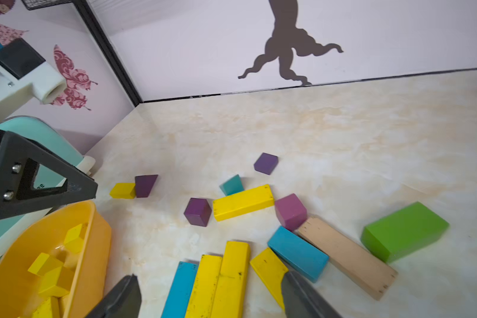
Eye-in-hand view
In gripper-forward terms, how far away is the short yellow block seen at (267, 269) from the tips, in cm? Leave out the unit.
9.4
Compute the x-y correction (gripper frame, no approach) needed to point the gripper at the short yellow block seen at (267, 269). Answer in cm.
right 6.3, then down 10.5
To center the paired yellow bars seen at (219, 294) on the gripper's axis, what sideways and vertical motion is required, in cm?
right 0.9, then down 12.8
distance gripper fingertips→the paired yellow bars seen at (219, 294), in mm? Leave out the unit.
152
